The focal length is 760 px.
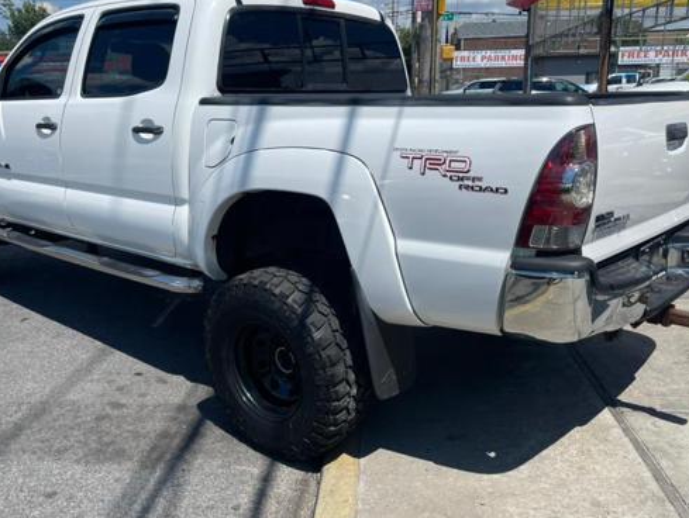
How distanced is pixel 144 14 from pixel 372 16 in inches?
62.9

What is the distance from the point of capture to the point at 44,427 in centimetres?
390

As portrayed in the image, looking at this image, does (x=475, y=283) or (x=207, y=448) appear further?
(x=207, y=448)

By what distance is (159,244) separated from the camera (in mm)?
3961

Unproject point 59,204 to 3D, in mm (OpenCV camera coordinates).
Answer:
(-1748, -333, 4647)

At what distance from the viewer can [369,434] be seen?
12.3ft

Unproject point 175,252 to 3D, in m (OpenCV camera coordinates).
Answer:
(-0.87, -0.03, 3.89)

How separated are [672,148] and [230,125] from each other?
192cm

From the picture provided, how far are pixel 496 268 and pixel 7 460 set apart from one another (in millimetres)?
2466

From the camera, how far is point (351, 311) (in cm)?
336

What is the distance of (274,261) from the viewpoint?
3.63 meters

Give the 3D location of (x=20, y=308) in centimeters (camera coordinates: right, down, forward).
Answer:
(-250, 39, 582)

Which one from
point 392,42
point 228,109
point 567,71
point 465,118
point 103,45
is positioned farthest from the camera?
point 567,71

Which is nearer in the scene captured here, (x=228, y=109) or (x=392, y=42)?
(x=228, y=109)

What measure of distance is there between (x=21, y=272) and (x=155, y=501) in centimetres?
432

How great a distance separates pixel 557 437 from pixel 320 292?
4.38 ft

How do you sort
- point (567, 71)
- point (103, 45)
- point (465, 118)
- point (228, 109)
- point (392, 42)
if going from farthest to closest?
point (567, 71), point (392, 42), point (103, 45), point (228, 109), point (465, 118)

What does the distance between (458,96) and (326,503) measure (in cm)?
171

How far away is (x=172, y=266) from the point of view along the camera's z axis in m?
4.30

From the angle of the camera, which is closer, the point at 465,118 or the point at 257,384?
the point at 465,118

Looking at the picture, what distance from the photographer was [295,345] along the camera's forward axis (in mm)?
3238

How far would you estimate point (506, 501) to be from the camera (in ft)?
10.2

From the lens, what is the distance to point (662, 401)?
3891 millimetres
